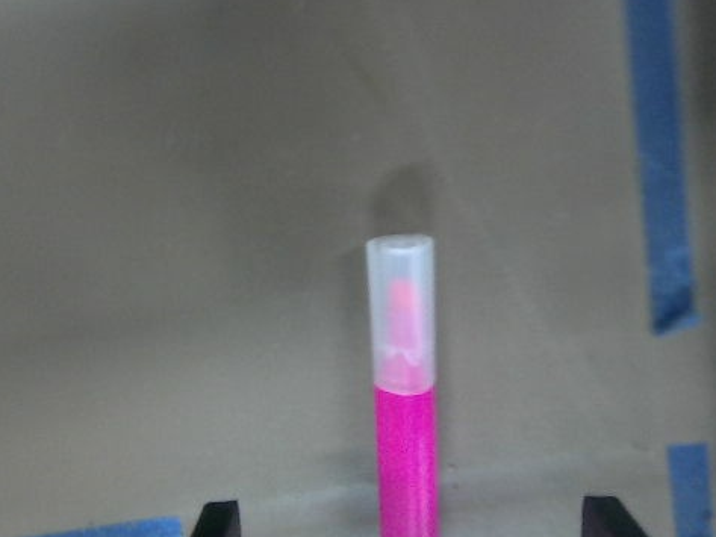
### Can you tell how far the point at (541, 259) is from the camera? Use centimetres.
I'd say 16.9 centimetres.

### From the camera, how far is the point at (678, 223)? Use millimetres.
The depth is 164 millimetres.

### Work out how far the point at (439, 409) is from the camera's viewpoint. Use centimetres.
It's roughly 18.2 centimetres from the lens.

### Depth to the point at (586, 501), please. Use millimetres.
Close to 171 millimetres.

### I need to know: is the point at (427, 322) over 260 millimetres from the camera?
No.

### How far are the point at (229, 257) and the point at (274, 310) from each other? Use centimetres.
About 1.8 centimetres.

